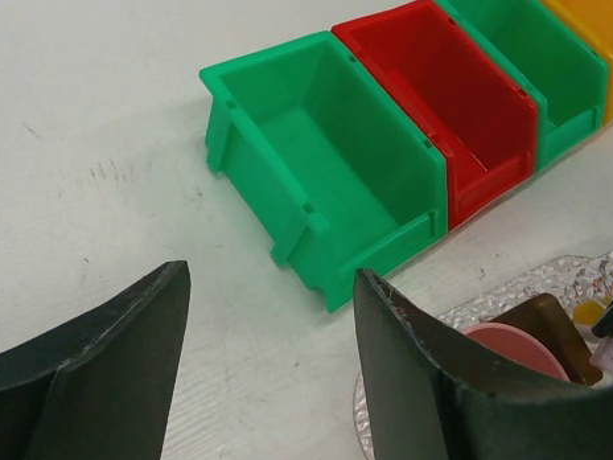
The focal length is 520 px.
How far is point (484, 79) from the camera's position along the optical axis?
0.448m

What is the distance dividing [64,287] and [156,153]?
12.5cm

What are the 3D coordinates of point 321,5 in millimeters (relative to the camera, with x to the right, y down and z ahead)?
(16, -235, 538)

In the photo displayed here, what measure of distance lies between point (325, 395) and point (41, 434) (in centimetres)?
30.1

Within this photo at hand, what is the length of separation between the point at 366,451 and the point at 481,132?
0.293 metres

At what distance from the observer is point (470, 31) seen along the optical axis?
1.487 ft

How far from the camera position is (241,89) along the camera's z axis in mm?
382

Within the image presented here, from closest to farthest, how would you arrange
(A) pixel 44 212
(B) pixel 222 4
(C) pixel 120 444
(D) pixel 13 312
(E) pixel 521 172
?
(C) pixel 120 444, (D) pixel 13 312, (A) pixel 44 212, (E) pixel 521 172, (B) pixel 222 4

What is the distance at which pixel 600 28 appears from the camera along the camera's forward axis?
1.905 feet

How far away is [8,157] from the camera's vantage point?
1.193 feet

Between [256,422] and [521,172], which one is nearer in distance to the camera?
[256,422]

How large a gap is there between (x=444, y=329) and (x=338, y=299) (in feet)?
0.828

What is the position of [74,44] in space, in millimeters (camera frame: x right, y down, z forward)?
(-197, -157, 427)

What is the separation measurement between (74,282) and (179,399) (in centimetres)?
10.3

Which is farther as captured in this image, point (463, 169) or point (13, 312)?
point (463, 169)

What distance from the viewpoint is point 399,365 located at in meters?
0.090

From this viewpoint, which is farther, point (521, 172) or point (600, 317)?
point (521, 172)

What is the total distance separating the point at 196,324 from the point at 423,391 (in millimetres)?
290

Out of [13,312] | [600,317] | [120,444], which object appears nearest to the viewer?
[120,444]

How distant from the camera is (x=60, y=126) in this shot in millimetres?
387

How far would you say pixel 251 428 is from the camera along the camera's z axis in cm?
32.6

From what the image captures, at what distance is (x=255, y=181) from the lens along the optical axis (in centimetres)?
37.0

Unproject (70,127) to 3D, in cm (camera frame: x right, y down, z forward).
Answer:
(-18.1, -7.9, 38.9)
